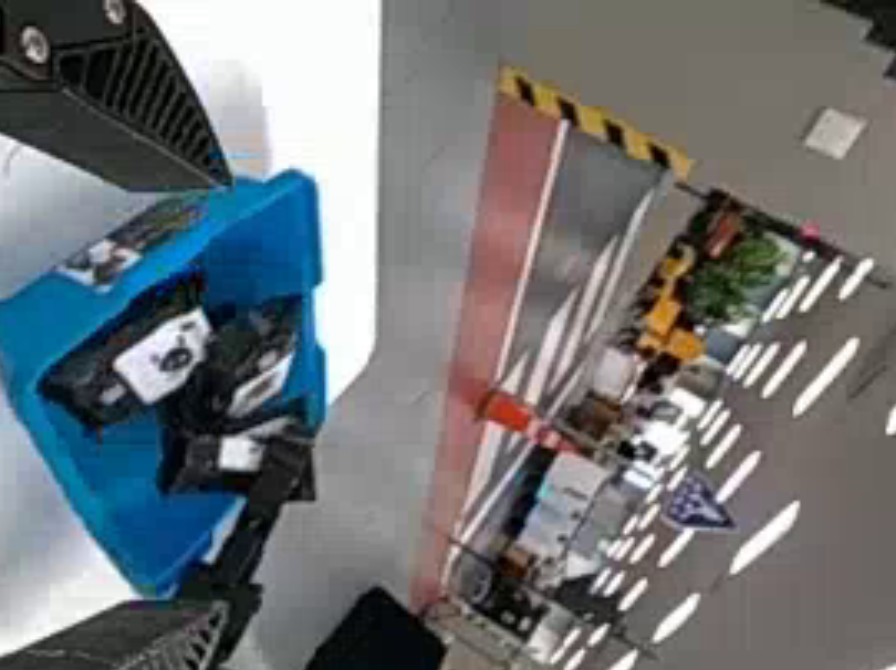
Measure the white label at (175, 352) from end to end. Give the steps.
Actual span ≈ 6.3 cm
Endpoints: (131, 385), (208, 328)
Span in pixels = √((208 − 131)² + (385 − 328)²) = 96 px
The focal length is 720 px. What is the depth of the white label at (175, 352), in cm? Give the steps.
Distance from the camera = focal length × actual span / span in pixels = 720 × 6.3 / 96 = 47.2 cm
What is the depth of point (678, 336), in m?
10.244
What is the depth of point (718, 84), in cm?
228.1
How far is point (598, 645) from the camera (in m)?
7.881
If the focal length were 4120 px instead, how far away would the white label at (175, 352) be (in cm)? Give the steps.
Distance from the camera = focal length × actual span / span in pixels = 4120 × 6.3 / 96 = 270.4 cm
